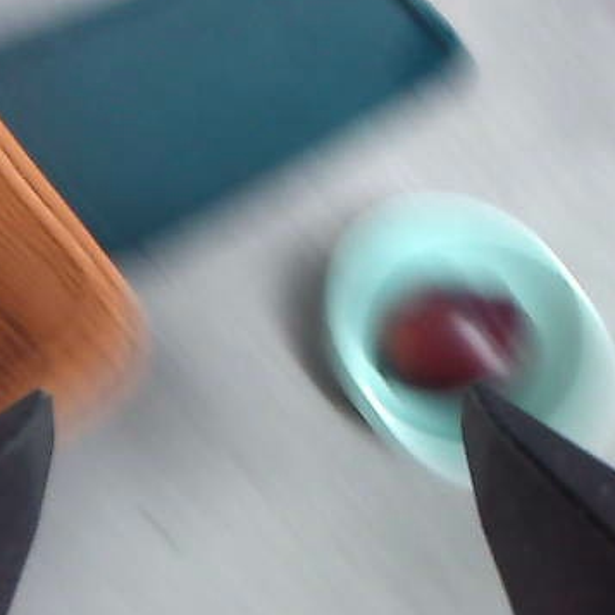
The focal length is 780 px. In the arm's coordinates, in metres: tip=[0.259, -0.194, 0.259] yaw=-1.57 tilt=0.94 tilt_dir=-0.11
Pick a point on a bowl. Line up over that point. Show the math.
Bowl: at (417, 242)
Where the gripper would land: (178, 603)
Offset right in the picture ~ 0.119 m
Offset up in the picture ~ 0.178 m
Picture right, in the arm's axes = (cos(yaw), sin(yaw)) = (cos(-1.57), sin(-1.57)) = (0.001, -1.000)
Picture up, in the arm's axes = (-sin(yaw), cos(yaw)) = (1.000, 0.001)
Move = offset right * picture right + offset up * picture up = 0.119 * (0.001, -1.000) + 0.178 * (1.000, 0.001) = (0.178, -0.119) m
Target = tip + move = (0.259, -0.194) + (0.178, -0.119) = (0.437, -0.313) m
Distance to move = sqrt(0.178**2 + (-0.119)**2) = 0.214 m
Lined up to begin with (within 0.02 m)? 0.214 >= 0.02, so no
